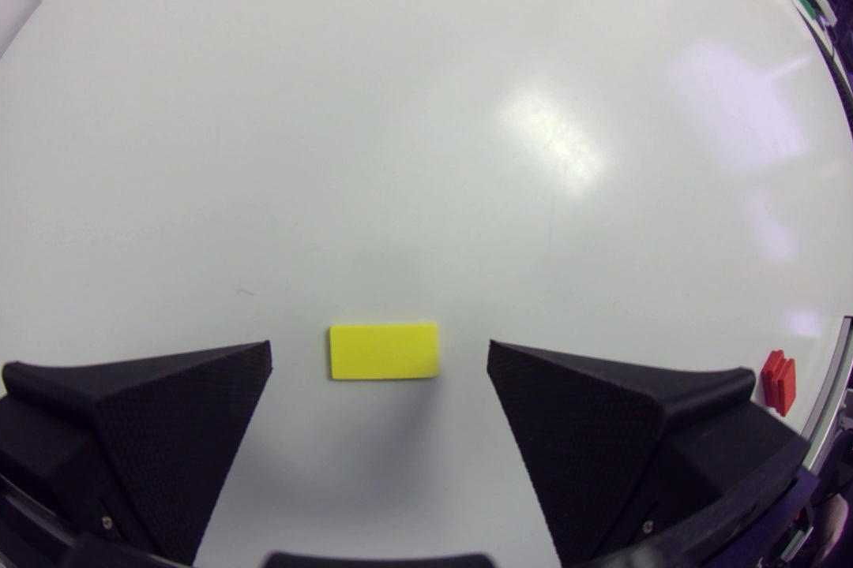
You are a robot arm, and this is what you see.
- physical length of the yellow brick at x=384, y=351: 43 mm
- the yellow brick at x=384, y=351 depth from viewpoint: 136 mm
